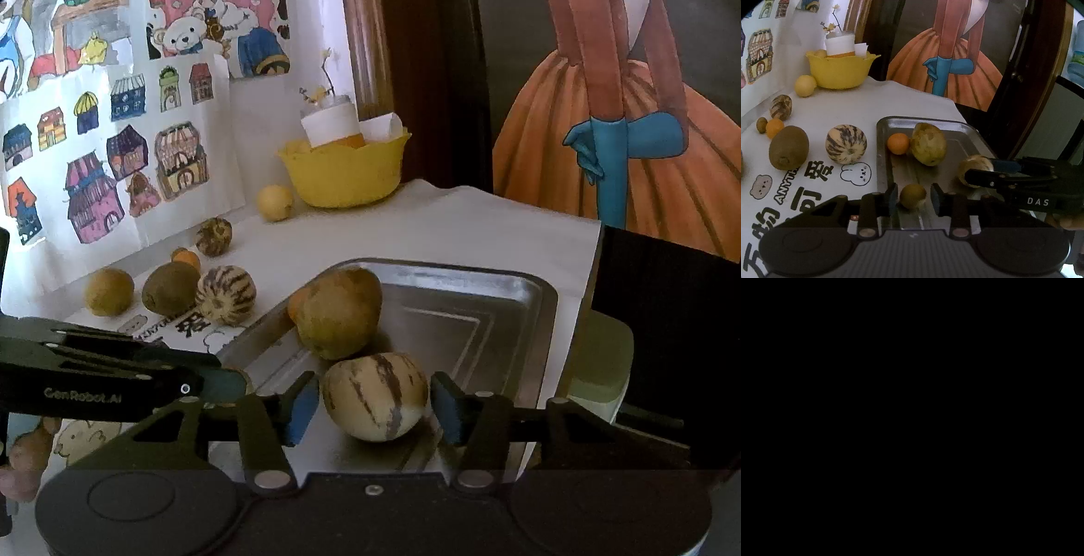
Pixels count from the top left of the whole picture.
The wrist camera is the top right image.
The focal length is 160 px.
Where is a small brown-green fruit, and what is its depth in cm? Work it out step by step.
Position in the image: (913, 195)
Edges: (902, 189), (923, 203)
Span in the image = sqrt((923 - 902)**2 + (203 - 189)**2) = 25 px
Real span ~ 2.6 cm
Distance from the camera = focal length * real span / span in the image = 160 * 2.6 / 25 = 16.6 cm
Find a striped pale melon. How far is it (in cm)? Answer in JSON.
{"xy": [974, 166], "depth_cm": 19.0}
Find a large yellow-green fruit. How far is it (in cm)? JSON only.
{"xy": [929, 147], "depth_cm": 20.5}
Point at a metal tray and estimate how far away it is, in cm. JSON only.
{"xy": [957, 126], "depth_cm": 33.3}
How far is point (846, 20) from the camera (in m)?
0.364
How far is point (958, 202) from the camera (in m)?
0.093
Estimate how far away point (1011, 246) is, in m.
0.043
